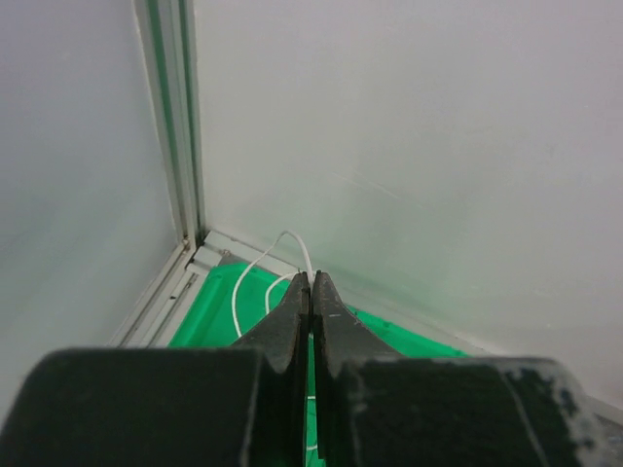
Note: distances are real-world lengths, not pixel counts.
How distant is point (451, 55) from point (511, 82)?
4.3cm

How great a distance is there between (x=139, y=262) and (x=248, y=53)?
27.6 centimetres

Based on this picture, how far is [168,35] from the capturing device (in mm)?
280

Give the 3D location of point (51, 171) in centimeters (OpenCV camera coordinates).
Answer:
(-18.0, -4.2, 25.5)

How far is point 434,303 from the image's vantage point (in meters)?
0.495

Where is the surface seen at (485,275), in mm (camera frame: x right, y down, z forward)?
(183, 45, 415)

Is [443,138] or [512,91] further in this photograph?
[443,138]

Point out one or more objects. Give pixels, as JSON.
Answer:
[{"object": "white cable", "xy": [240, 279]}]

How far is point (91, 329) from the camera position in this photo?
40.0 cm

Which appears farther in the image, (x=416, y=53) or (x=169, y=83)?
(x=169, y=83)

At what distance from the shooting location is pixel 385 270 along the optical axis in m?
0.475

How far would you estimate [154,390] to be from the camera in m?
0.032

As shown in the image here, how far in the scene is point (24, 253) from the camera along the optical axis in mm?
264

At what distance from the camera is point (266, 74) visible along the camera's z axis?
1.007 ft

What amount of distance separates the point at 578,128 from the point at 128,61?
32.4cm

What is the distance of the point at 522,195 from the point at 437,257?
12.5cm

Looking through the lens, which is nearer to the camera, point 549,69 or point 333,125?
point 549,69

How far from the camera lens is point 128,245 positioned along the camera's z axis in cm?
40.4
